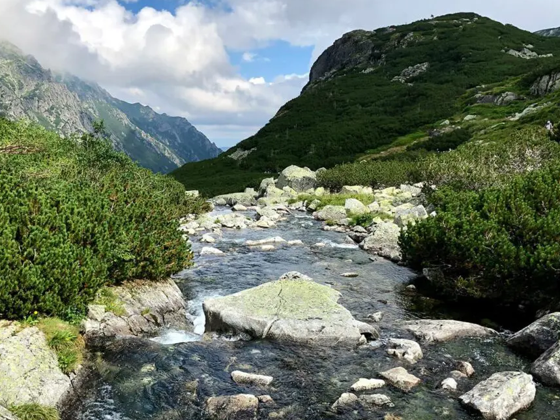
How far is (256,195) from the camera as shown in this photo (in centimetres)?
6740

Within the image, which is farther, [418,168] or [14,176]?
[418,168]

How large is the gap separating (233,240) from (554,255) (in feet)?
68.4

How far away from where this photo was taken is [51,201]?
41.1 ft

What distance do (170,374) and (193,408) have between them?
178cm

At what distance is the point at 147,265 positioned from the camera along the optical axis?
1515 cm

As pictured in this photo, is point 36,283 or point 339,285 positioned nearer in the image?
point 36,283

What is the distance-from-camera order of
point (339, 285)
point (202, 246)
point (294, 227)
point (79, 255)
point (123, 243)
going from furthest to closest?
1. point (294, 227)
2. point (202, 246)
3. point (339, 285)
4. point (123, 243)
5. point (79, 255)

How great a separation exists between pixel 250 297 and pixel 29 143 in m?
14.2

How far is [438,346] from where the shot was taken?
41.3 ft

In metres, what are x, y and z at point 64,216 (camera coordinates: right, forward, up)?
(-6.56, 12.05, -0.20)

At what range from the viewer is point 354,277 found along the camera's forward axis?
21.1m

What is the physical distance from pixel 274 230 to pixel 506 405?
89.4 ft

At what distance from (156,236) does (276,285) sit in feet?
17.1

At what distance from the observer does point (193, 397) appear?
31.7 feet

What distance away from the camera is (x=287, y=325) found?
1322 cm

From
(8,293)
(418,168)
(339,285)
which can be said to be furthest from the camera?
(418,168)

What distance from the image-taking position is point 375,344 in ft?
42.2

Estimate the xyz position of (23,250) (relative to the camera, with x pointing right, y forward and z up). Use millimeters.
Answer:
(-6921, 10619, -1086)

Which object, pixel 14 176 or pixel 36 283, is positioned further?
pixel 14 176

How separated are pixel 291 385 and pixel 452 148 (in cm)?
7867

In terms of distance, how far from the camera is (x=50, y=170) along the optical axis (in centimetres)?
1726

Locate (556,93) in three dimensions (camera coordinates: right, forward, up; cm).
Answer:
(5434, 8213, 2283)
